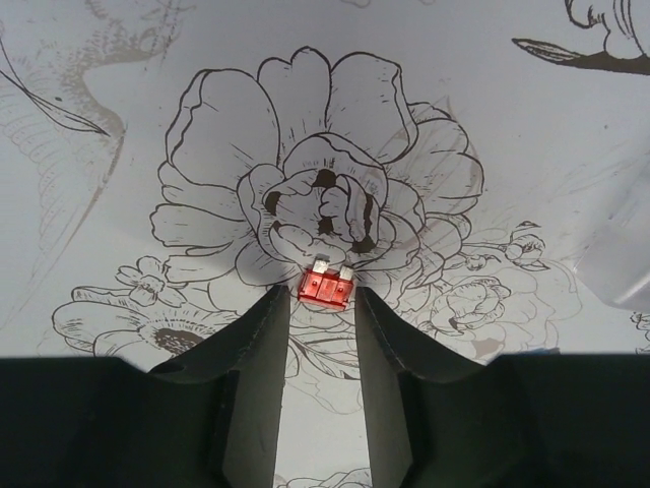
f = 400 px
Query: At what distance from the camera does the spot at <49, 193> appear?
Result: Approx. 5.0 in
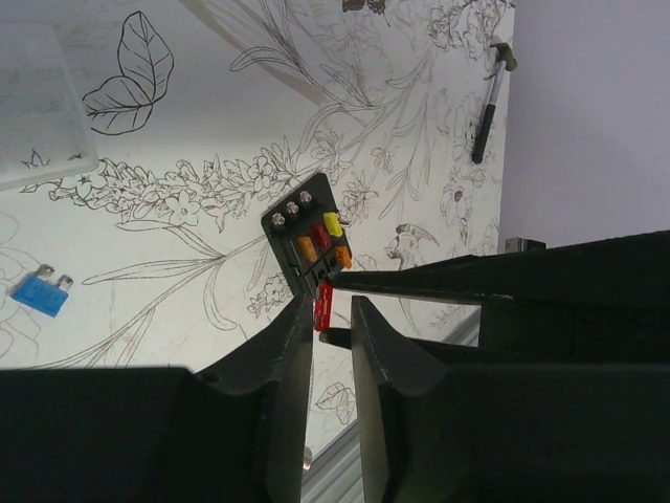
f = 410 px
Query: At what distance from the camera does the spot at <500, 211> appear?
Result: Approx. 26.9 in
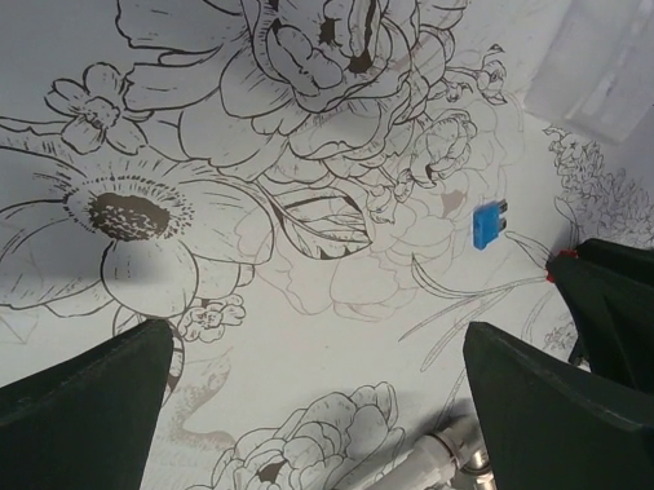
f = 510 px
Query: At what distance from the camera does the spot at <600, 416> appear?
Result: Approx. 3.0 in
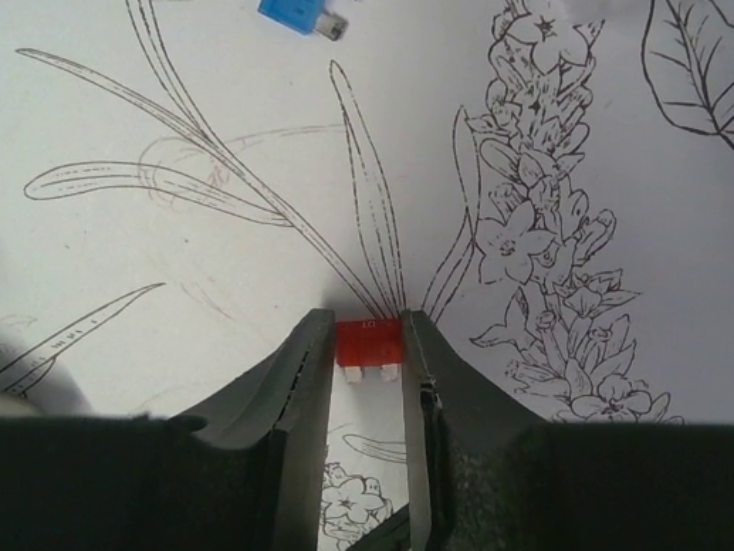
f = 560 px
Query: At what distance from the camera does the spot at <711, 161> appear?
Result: Approx. 5.5 in
